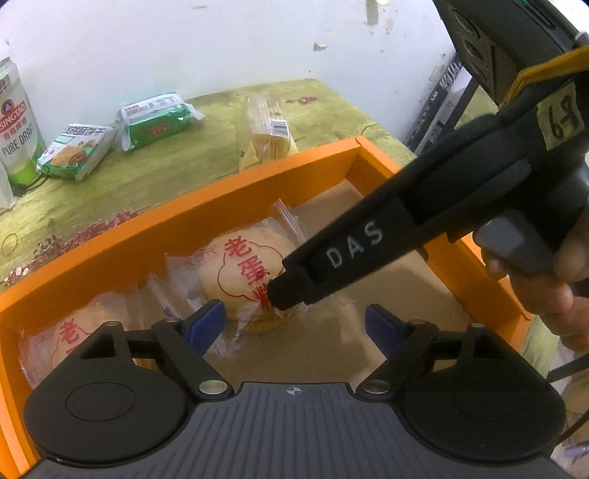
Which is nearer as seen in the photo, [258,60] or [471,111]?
[258,60]

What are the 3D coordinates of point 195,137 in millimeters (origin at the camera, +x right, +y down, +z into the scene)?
(-119, -124, 297)

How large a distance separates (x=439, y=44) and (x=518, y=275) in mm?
758

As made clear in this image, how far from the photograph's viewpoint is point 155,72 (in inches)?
11.12

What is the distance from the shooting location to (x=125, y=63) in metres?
0.243

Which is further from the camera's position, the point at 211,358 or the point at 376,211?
the point at 211,358

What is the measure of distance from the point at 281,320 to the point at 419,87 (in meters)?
0.768

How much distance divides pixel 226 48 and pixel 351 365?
41.3 cm

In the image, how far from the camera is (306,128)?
0.341 meters

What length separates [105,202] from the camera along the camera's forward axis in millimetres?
225

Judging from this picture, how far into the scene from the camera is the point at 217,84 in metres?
0.358

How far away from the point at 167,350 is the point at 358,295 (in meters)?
0.168

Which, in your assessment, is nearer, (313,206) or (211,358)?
(211,358)

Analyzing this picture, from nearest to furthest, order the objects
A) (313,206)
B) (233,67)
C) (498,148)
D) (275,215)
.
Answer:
(498,148)
(275,215)
(313,206)
(233,67)

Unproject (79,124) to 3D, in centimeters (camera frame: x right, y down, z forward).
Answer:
(-26.7, -14.6, 23.9)

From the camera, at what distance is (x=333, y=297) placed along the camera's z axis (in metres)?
0.211

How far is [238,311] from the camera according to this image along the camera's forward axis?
0.155 metres

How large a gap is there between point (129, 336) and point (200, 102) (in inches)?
14.12

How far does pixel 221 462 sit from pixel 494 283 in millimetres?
238

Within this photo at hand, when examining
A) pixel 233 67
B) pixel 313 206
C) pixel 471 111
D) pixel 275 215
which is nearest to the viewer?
pixel 275 215

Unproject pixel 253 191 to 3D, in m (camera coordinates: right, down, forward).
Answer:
(-0.031, -0.038, 0.201)

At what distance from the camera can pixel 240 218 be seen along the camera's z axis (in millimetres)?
213

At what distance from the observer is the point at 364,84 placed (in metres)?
0.530
